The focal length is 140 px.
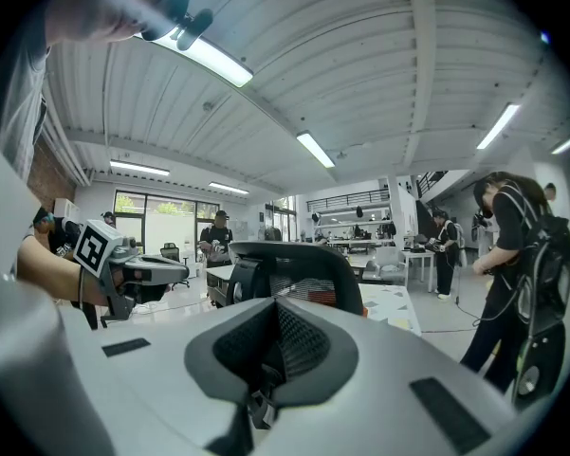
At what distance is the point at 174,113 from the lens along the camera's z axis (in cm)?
134.0

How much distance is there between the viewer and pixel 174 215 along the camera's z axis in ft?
12.870

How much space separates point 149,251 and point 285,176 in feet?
15.261

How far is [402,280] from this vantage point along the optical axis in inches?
88.90

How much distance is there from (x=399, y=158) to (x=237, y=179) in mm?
4121

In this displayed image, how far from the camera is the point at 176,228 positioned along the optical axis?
3952 millimetres

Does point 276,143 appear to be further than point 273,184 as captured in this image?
No

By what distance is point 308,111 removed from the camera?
1672mm

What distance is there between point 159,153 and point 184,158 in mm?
515

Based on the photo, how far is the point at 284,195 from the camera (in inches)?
190.37

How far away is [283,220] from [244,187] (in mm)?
2051

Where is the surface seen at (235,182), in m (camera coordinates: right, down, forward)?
(-1.438, -1.342, 3.939)

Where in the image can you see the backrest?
[292,270]

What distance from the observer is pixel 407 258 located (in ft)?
7.496

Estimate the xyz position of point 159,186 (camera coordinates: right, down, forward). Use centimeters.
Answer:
(-373.5, -126.9, 332.8)

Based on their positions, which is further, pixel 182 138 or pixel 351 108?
pixel 182 138

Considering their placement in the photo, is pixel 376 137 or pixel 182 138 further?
pixel 376 137

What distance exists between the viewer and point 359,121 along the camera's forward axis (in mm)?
1793
